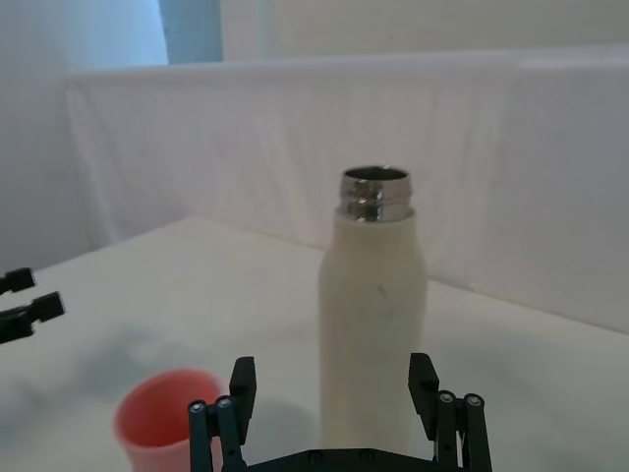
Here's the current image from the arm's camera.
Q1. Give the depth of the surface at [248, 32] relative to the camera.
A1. 696 millimeters

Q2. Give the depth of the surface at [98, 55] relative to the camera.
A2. 983 millimeters

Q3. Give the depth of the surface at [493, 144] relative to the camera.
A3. 441 millimeters

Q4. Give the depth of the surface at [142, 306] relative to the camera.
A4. 519 millimeters

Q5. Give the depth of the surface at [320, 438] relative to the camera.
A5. 321 millimeters

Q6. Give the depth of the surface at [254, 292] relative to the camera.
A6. 549 millimeters

